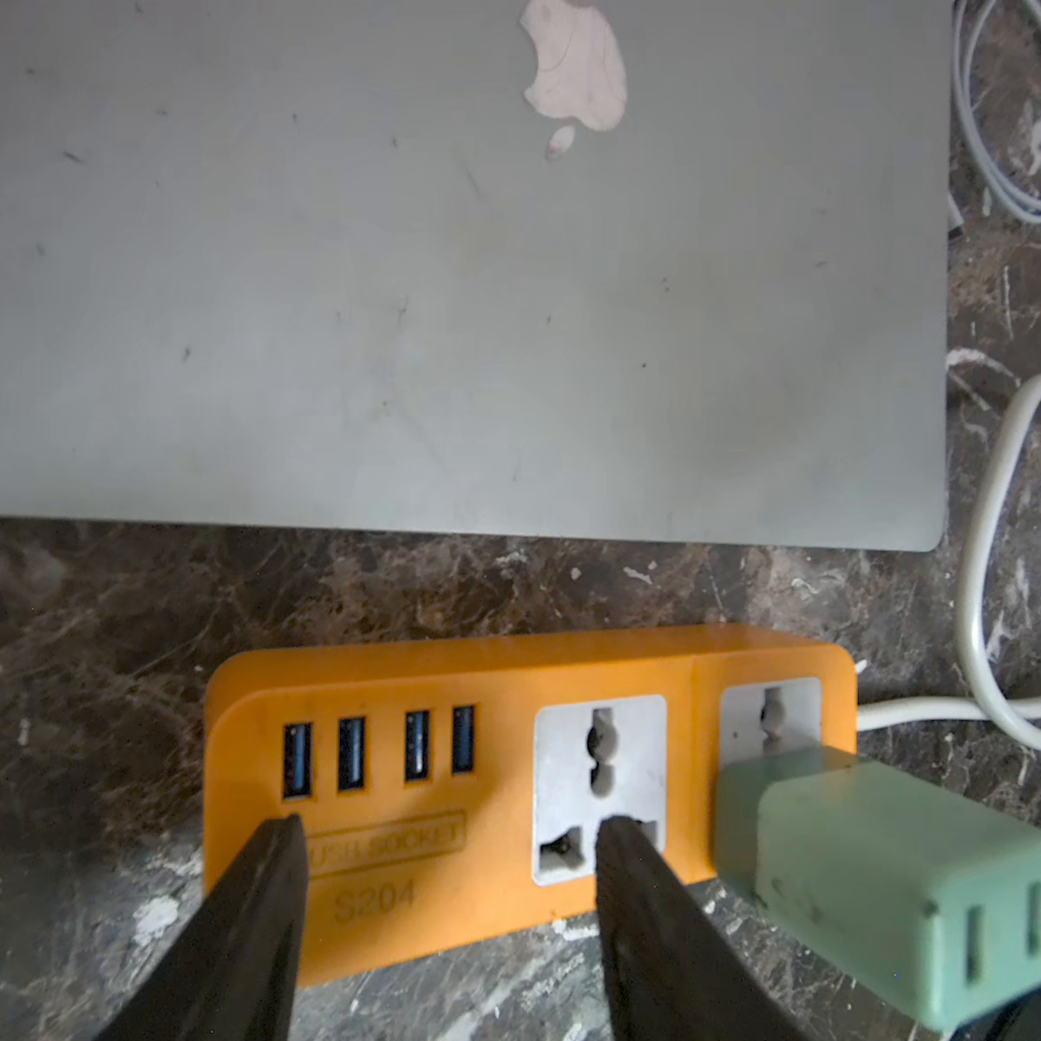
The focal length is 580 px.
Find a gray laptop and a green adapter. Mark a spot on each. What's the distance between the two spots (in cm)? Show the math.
Gray laptop: pixel (199, 262), depth ~ 11.0 cm
Green adapter: pixel (887, 869), depth ~ 9.9 cm
Difference across the image ~ 15.8 cm
Depth difference = 11.0 - 9.9 = 1.1 cm
Straight-line distance = sqrt(difference across the image**2 + depth difference**2) = sqrt(15.8**2 + 1.1**2) = 15.8 cm
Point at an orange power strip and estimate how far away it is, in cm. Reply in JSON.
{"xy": [408, 789], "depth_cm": 10.7}
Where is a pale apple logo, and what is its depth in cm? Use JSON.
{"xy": [581, 88], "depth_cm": 14.2}
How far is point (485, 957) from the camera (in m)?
0.15
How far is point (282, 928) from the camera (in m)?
0.08
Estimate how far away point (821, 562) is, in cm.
19.2
